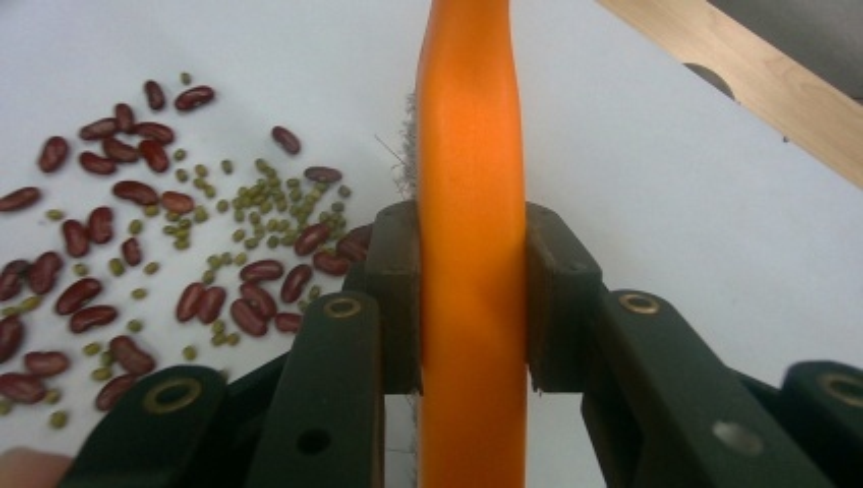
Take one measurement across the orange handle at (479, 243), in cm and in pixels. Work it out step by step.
Real size ≈ 1.7 cm
Edge pixels: (422, 244), (524, 243)
Size in pixels = sqrt((524 - 422)^2 + (244 - 243)^2) = 102 px
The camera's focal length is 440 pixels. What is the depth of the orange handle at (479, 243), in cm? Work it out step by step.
Distance = focal length * real size / size in pixels = 440 * 1.7 / 102 = 7.3 cm
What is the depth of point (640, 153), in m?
0.23
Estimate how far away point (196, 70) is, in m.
0.20
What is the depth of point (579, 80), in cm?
24.4
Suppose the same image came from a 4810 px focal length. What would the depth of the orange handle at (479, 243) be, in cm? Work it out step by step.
Distance = focal length * real size / size in pixels = 4810 * 1.7 / 102 = 80.2 cm
